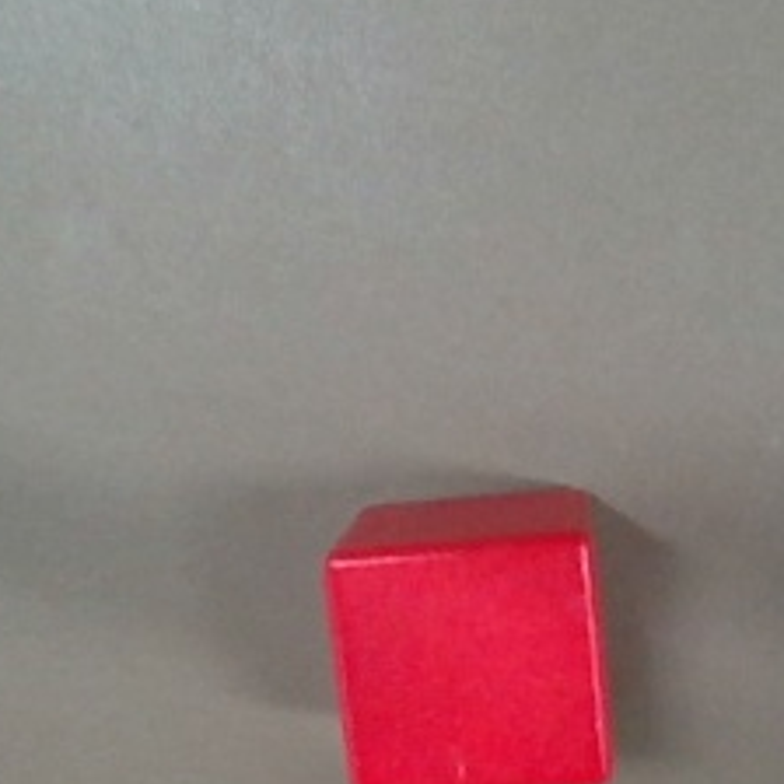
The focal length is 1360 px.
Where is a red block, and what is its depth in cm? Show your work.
Pixel: (463, 603)
Opposite edges: (336, 659), (601, 636)
Size in pixels = √((601 - 336)² + (659 - 636)²) = 266 px
Actual size ≈ 4.8 cm
Distance = focal length × actual size / size in pixels = 1360 × 4.8 / 266 = 24.5 cm
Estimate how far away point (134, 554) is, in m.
0.296
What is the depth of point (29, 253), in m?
0.283
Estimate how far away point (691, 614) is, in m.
0.294
